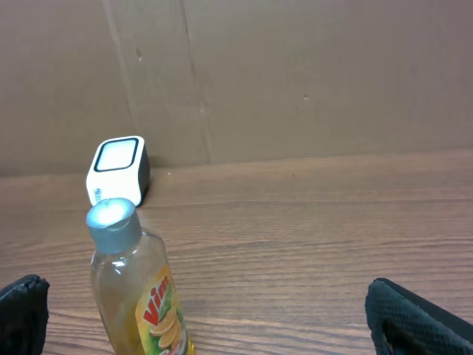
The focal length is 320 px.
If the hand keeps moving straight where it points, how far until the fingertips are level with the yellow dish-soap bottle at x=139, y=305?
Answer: Along where the gripper points, the separation between its tips and the yellow dish-soap bottle is 8.8 cm.
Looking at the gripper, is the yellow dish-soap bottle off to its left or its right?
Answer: To reach the yellow dish-soap bottle, the hand has to go left.
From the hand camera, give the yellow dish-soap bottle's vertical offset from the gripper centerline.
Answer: Looking through the wrist camera, the vertical separation between the gripper's forward line and the yellow dish-soap bottle is 9.7 cm down.
